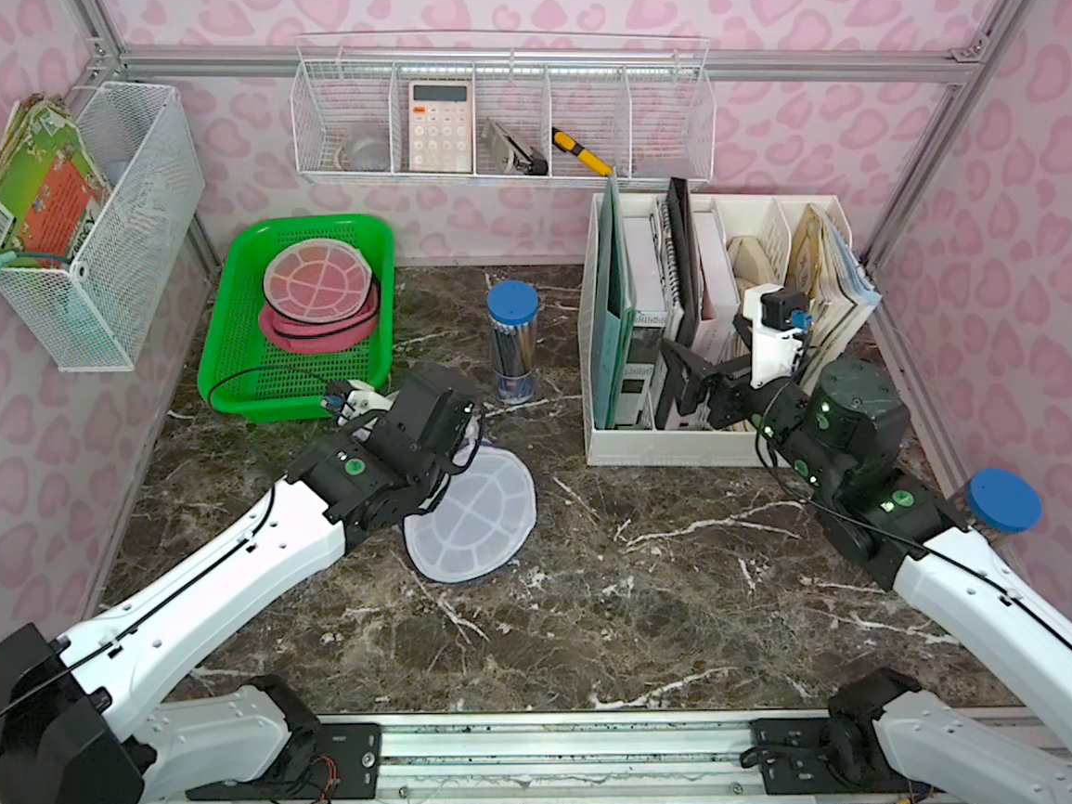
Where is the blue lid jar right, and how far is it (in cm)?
(998, 499), 72.8 cm
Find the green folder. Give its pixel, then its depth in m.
(613, 317), 0.748 m
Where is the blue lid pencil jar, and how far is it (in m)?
(511, 306), 0.902 m
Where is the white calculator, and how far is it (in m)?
(440, 115), 0.961 m
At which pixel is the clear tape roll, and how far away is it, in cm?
(369, 152), 95.1 cm
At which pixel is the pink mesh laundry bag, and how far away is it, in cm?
(320, 294), 114.4 cm
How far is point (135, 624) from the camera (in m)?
0.433
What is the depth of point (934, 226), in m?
1.114
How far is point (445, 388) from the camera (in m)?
0.583
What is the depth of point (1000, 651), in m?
0.475
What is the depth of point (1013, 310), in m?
0.952
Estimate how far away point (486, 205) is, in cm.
118.7
